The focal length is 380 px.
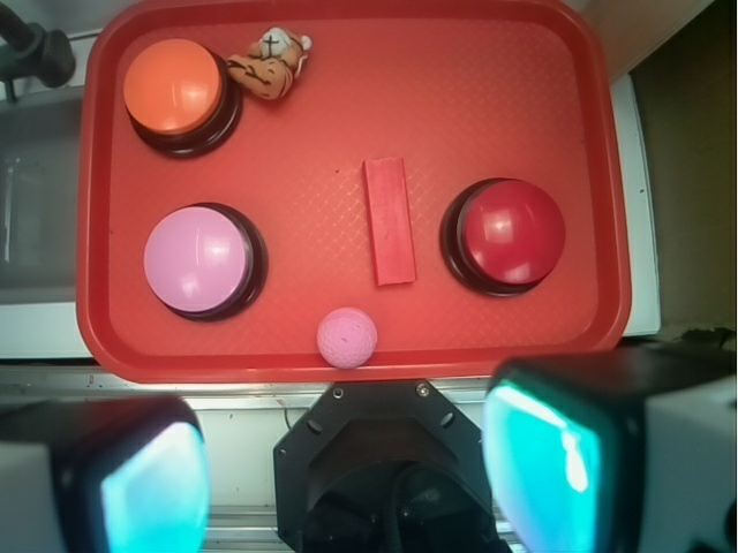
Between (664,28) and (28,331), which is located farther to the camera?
(28,331)

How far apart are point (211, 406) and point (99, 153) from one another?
0.204 m

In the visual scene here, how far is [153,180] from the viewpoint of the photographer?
0.279m

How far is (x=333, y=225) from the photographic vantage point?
281mm

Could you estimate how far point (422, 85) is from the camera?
0.944 ft

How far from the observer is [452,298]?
280mm

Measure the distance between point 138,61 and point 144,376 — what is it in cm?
22.0

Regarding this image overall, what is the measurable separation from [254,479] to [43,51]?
36.6 centimetres

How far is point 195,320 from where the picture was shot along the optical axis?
276 millimetres

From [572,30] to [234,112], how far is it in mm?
274

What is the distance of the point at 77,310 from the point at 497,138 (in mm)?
334

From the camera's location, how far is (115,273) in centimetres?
27.6

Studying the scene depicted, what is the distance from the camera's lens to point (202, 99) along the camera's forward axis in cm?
25.2

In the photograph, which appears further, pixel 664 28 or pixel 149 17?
pixel 149 17

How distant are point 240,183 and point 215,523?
25.2 centimetres

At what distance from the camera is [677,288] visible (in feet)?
0.895

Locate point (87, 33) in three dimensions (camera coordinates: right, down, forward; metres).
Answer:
(-0.219, -0.207, 0.288)

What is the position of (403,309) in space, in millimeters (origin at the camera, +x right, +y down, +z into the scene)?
(38, 20, 279)

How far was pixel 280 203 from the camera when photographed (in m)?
0.281

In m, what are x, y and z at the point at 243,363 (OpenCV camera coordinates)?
(-0.076, 0.058, 0.268)
